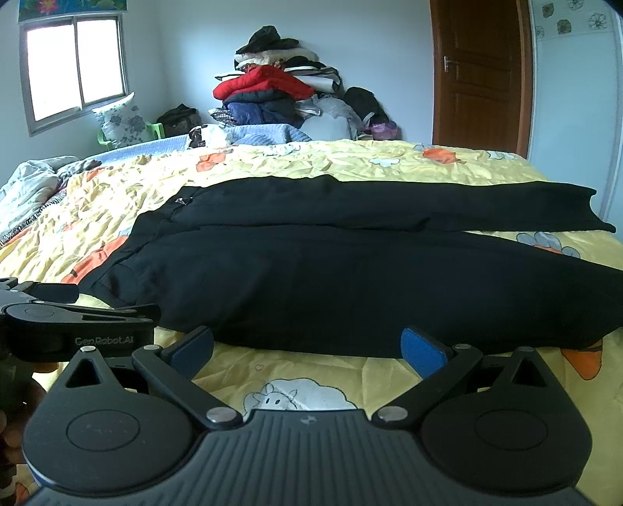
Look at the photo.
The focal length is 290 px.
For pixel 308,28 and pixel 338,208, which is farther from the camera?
pixel 308,28
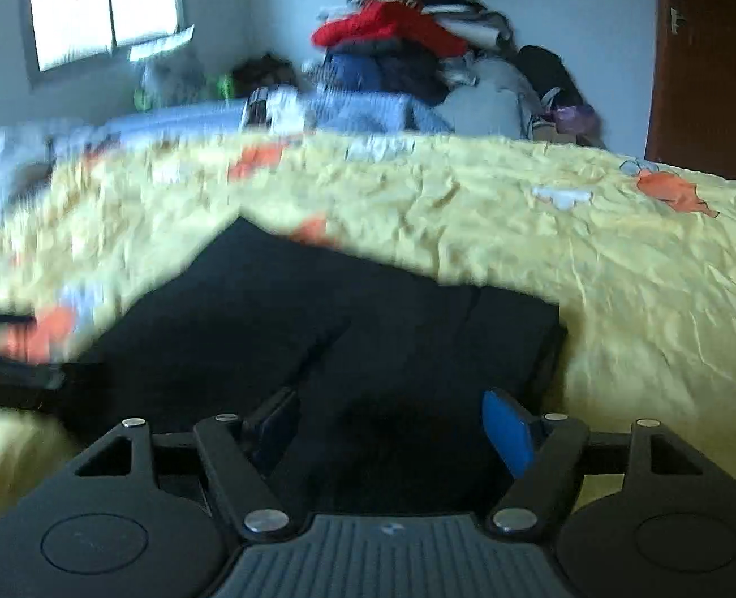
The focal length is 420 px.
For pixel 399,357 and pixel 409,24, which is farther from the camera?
pixel 409,24
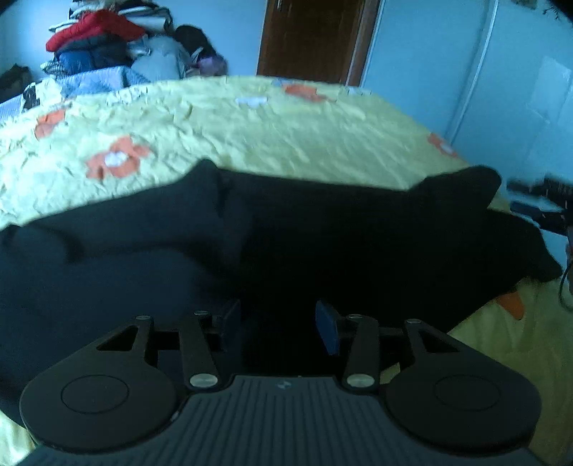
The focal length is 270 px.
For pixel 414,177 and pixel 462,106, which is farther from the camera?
pixel 462,106
